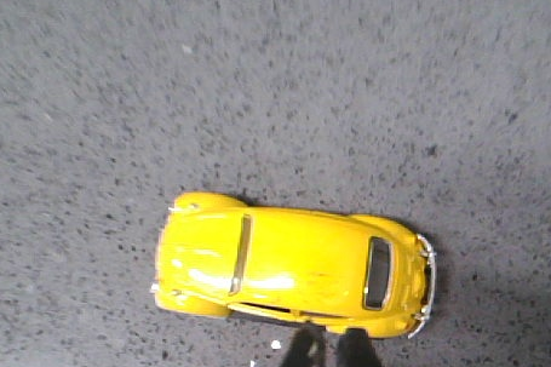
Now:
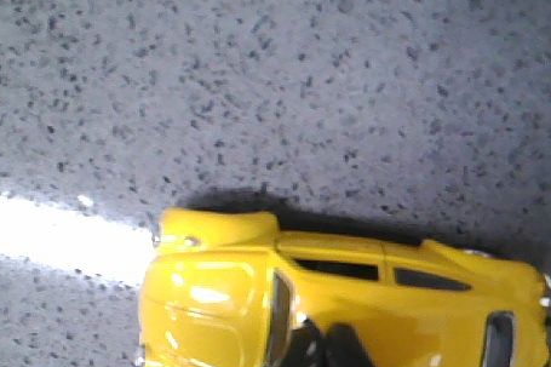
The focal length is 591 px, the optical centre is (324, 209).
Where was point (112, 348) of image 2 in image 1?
[138, 301]
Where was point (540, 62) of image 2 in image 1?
[411, 113]
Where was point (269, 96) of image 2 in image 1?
[248, 137]
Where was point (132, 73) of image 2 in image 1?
[165, 127]
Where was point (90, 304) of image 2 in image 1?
[126, 270]
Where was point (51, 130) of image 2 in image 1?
[112, 161]
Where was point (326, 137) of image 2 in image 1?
[283, 160]
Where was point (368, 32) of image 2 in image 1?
[308, 100]
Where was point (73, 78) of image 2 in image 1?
[129, 130]
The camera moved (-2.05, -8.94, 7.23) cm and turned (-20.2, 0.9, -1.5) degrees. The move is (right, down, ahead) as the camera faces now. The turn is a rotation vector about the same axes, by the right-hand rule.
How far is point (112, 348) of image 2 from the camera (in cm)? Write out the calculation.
Match in image 1: (138, 301)
Lens distortion: small
Without the rotation = (138, 301) rotated by (20.2, -0.9, 1.5) degrees = (126, 85)
Disparity in y = 85 − 348 = -263 px
Pixels from centre = 85 − 209 = -124 px
Depth = (focal length × move down − pixels from centre × move ahead) / disparity = (591 × (-8.94) − (-124) × 7.23) / (-263) = (-5283.54 − (-896.52)) / (-263) = -4387.02 / (-263) = 16.7 cm
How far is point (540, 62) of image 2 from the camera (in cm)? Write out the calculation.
Match in image 1: (411, 113)
Lens distortion: small
Without the rotation = (411, 113) rotated by (20.2, -0.9, 1.5) degrees = (418, -121)
Disparity in y = -121 − 62 = -183 px
Pixels from centre = -121 − 209 = -330 px
Depth = (focal length × move down − pixels from centre × move ahead) / disparity = (591 × (-8.94) − (-330) × 7.23) / (-183) = (-5283.54 − (-2385.9)) / (-183) = -2897.64 / (-183) = 15.8 cm
